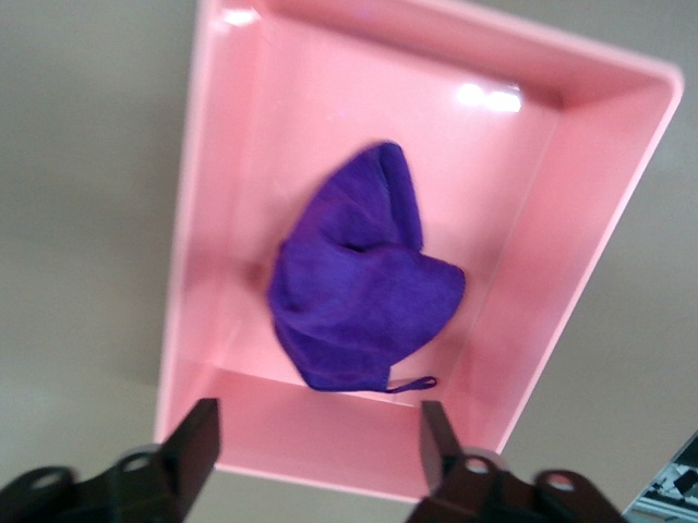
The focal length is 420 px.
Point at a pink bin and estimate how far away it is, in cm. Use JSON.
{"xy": [185, 219], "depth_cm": 23.7}
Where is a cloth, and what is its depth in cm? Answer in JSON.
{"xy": [356, 288], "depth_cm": 30.0}
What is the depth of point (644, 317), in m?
0.378
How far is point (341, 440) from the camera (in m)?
0.353
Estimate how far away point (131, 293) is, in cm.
36.2
